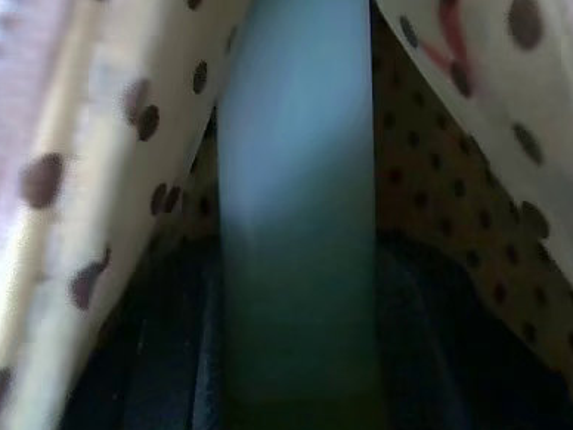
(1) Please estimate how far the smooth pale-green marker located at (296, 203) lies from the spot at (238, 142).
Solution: 0.012 meters
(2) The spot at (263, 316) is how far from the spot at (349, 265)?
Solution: 0.015 meters
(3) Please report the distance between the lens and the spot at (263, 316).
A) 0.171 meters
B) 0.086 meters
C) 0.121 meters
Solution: B)
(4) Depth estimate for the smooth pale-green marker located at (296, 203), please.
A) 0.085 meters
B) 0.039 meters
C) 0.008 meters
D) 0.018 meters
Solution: A)
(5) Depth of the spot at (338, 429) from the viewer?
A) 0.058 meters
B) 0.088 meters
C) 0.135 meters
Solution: B)
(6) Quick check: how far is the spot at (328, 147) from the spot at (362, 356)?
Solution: 0.032 meters
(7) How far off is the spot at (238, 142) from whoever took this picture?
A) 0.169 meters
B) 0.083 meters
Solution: B)
